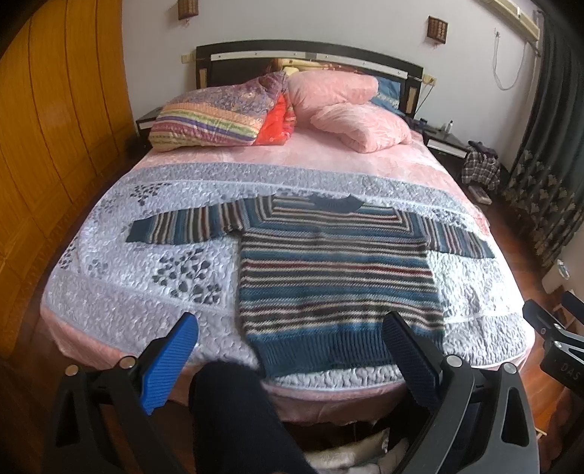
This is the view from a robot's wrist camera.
### Which is farther out, pixel (x=101, y=325) or pixel (x=236, y=59)? Return JSON.
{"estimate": "pixel (x=236, y=59)"}

### Is pixel (x=251, y=213) at less than 30 cm from the camera? Return JSON.
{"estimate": false}

### In terms of distance to the camera, which is greater: pixel (x=364, y=192) or pixel (x=322, y=80)? Return JSON.
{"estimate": "pixel (x=322, y=80)"}

### From the camera, how far is pixel (x=202, y=305)? I need it in cm. No need to be exact. Return JSON.
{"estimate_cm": 46}

### What's the distance between pixel (x=101, y=325) and pixel (x=322, y=80)? I need it in cm. No need to be exact. Return JSON.
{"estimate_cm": 139}

### Need depth of pixel (x=433, y=81) from the camera. I need it in cm. No need to be exact. Return JSON.
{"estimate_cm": 145}

